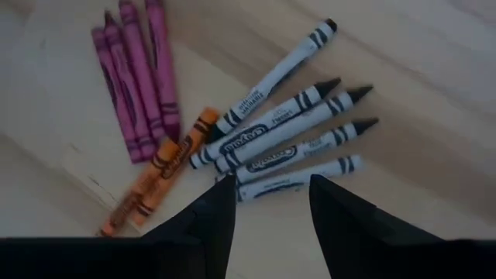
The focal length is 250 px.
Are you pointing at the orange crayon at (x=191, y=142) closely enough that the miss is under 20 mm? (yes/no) no
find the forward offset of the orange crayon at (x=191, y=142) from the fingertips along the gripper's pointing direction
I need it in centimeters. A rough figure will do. I'd say 4 cm.
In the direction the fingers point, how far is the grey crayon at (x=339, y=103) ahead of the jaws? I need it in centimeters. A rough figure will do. 3 cm forward.
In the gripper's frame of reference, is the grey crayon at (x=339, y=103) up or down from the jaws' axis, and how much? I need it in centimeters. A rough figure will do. The gripper's vertical error to the grey crayon at (x=339, y=103), expressed in its own frame, is 3 cm up.
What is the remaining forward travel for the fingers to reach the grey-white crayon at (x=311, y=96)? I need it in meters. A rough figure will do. About 0.04 m, forward only.
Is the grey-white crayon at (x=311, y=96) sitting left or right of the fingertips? Going by the photo, right.
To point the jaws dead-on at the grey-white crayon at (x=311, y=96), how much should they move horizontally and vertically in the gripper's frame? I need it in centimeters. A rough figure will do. It's 2 cm to the right and 3 cm up in the gripper's frame.
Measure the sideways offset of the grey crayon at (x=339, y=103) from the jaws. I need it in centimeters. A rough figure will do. Approximately 4 cm to the right.
